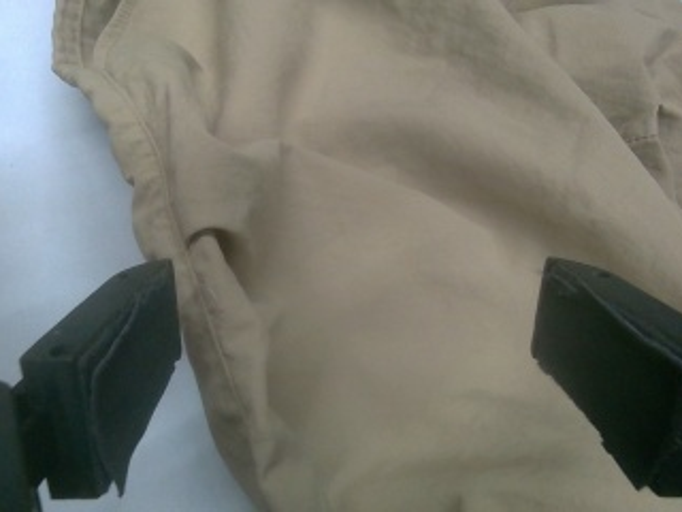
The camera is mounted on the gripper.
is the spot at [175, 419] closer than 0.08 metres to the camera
nope
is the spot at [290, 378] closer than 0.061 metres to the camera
nope
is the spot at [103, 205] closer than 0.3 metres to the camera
yep
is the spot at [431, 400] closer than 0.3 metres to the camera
yep
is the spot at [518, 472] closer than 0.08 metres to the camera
nope
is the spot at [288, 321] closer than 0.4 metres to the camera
yep
